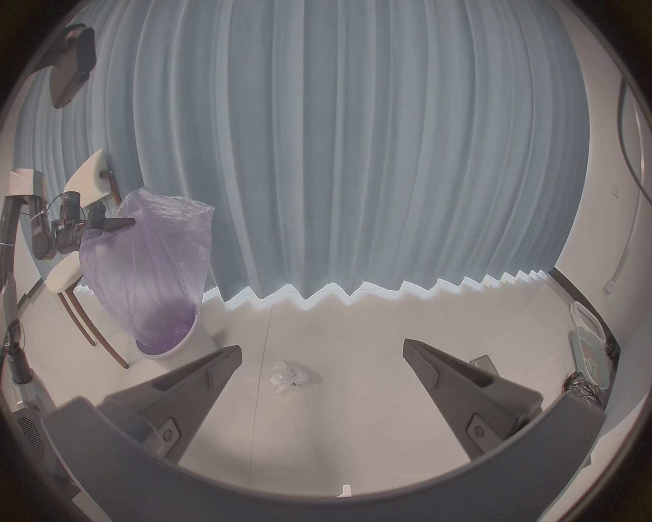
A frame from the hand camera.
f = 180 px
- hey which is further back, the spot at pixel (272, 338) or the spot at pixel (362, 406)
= spot at pixel (272, 338)
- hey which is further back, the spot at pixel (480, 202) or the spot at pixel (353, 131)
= spot at pixel (480, 202)
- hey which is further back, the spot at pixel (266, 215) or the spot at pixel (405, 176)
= spot at pixel (266, 215)
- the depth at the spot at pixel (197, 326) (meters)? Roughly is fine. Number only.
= 0.40
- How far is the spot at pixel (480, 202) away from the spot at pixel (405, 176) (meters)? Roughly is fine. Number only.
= 0.36
